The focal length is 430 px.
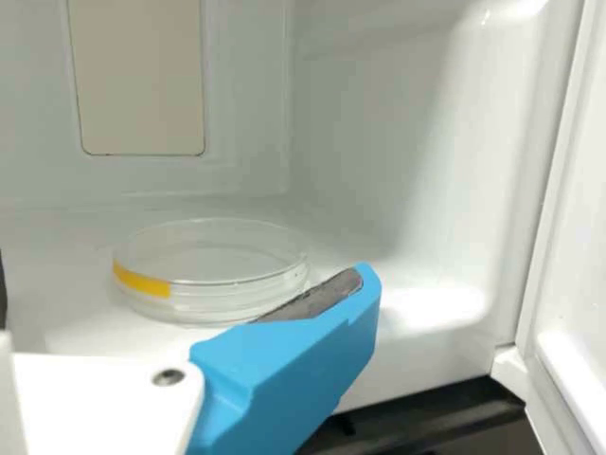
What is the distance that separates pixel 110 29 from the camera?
341mm

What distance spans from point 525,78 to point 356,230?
0.149 meters

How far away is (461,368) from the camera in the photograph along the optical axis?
18.3 cm

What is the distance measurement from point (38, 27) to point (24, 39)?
14 mm

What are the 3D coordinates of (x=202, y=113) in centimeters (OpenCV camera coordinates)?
(-8.8, -9.9, 37.4)

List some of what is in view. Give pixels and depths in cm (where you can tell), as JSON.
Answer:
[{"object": "yellow strip", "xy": [143, 281], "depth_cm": 16.9}, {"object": "clear petri dish", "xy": [219, 270]}]

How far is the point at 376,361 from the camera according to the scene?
6.56 inches

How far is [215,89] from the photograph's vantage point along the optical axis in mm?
371

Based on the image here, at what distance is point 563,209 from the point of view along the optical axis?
160mm

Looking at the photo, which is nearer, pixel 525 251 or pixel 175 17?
pixel 525 251

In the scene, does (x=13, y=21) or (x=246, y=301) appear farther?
(x=13, y=21)

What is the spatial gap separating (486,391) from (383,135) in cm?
14.8

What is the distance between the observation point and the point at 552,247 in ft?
0.542

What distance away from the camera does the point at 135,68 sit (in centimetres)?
35.4

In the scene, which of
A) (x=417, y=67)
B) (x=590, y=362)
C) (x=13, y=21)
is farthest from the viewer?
(x=13, y=21)

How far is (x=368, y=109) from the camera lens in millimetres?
272

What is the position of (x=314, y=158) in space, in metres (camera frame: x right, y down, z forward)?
(0.010, -0.057, 0.356)

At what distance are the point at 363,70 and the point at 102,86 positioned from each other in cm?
21.7
